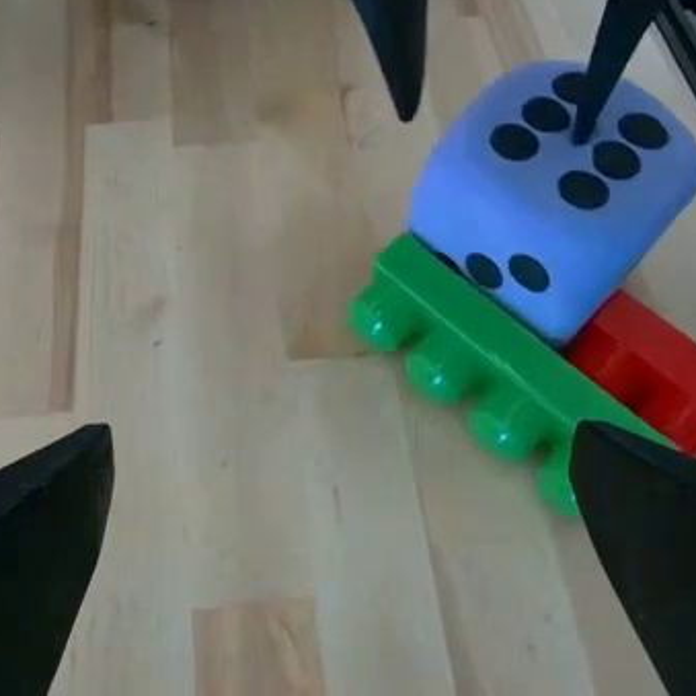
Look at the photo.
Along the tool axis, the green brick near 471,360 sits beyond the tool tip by 0.137 meters.
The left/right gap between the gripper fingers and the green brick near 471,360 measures 0.059 meters right.
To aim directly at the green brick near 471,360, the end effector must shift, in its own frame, down.
